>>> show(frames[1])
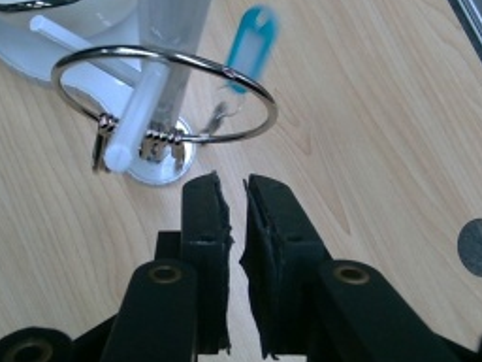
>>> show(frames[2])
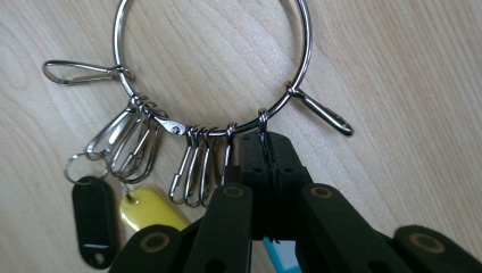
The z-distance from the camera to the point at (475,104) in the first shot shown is 37.8 centimeters.
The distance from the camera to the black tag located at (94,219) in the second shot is 11.8 centimeters.
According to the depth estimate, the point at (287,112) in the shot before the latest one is 34.1 centimeters from the camera.
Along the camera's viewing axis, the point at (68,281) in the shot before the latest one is 28.5 centimeters out.
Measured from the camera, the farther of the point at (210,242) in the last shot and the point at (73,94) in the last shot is the point at (73,94) in the last shot.
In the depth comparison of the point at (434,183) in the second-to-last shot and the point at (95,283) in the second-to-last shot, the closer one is the point at (95,283) in the second-to-last shot.
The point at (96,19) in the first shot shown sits 25.7 centimeters from the camera.
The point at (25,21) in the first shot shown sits 24.0 centimeters from the camera.
